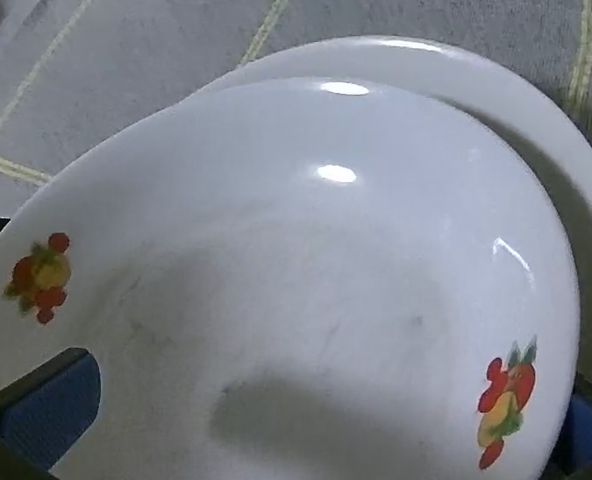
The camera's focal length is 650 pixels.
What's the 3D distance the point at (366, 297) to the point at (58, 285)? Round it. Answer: 0.09m
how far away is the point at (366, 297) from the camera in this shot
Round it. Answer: 0.17m
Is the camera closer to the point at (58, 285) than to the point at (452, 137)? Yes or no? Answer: No
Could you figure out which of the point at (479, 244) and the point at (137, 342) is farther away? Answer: The point at (137, 342)
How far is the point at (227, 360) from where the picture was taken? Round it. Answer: 0.17m
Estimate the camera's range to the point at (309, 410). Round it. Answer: 0.16m
